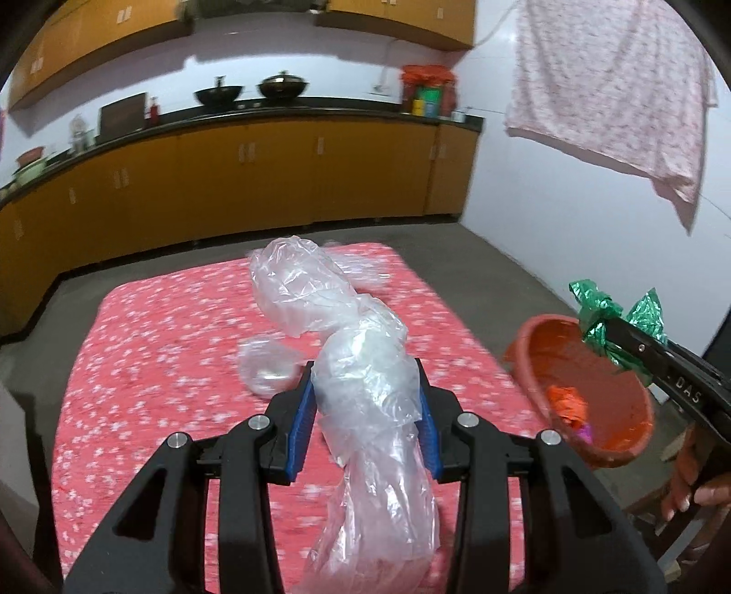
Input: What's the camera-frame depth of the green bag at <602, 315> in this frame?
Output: The depth is 15.2 cm.
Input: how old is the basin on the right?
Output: Can't tell its age from a photo.
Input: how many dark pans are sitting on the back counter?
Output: two
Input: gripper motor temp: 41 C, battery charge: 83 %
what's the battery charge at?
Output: Battery charge is at 83 %.
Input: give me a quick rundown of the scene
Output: A gripper is holding a crumpled clear plastic bag over a table with a red and white floral cover. Behind it, a run of brown cabinets with a dark countertop lines the wall. On the right, a second gripper holds something shiny and green near a reddish-orange basin.
